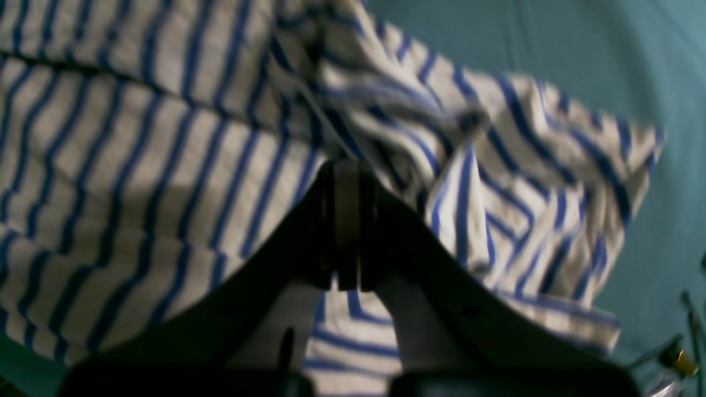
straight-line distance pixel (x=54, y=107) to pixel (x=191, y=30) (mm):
79
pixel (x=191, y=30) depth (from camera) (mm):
160
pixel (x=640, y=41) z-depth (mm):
210
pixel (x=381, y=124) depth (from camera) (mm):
151
